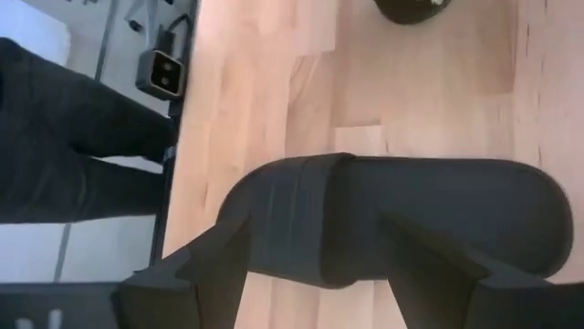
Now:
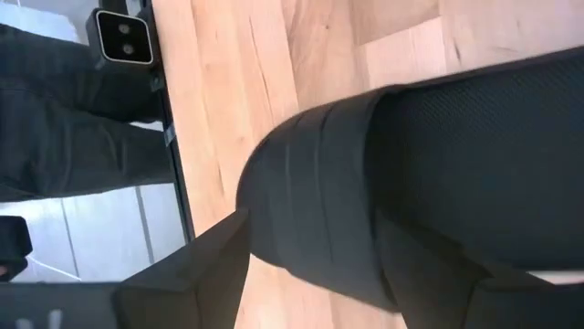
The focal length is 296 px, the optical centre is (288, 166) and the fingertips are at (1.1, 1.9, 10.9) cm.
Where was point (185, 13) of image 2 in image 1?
[216, 73]
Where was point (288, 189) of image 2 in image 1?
[268, 204]
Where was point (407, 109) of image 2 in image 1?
[354, 170]
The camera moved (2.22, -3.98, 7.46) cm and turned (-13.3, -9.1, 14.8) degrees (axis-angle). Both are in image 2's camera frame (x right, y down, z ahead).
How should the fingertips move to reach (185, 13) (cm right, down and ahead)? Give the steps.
In image 1: (216, 73)
Lens distortion: small
Corrected for the turn = (216, 73) rotated by (13.3, 9.1, -14.8) degrees = (228, 13)
Parallax in x = 228 − 185 = 43 px
Pixels from centre = 228 − 288 = -60 px
Depth = (focal length × move right − pixels from centre × move ahead) / parallax = (296 × 2.22 − (-60) × 7.46) / 43 = (657.12 − (-447.6)) / 43 = 1104.72 / 43 = 25.7 cm
Right of the camera ≈ -9.0 cm
Down from the camera ≈ -13.5 cm
Offset = (right, down, depth) − fingertips = (-9.0, -13.5, 25.7) − (1.1, 1.9, 10.9) = (-10.1, -15.4, 14.8) cm
Between the fingers? no
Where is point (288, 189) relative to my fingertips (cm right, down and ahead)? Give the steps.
In image 1: (268, 204)
Lens distortion: small
Corrected for the turn = (268, 204) rotated by (13.3, 9.1, -14.8) degrees = (316, 133)
Parallax in y = 133 − 189 = -56 px
Pixels from centre = 133 − 166 = -33 px
Depth = (focal length × move down − pixels from centre × move ahead) / parallax = (296 × (-3.98) − (-33) × 7.46) / (-56) = (-1178.08 − (-246.18)) / (-56) = -931.9 / (-56) = 16.6 cm
Right of the camera = (x − centre x) × depth / focal length = (288 − 288) × 16.6 / 296 = 0.0 cm
Down from the camera = (y − centre y) × depth / focal length = (189 − 166) × 16.6 / 296 = 1.3 cm
Offset = (right, down, depth) − fingertips = (0.0, 1.3, 16.6) − (1.1, 1.9, 10.9) = (-1.1, -0.6, 5.7) cm
Between the fingers? no
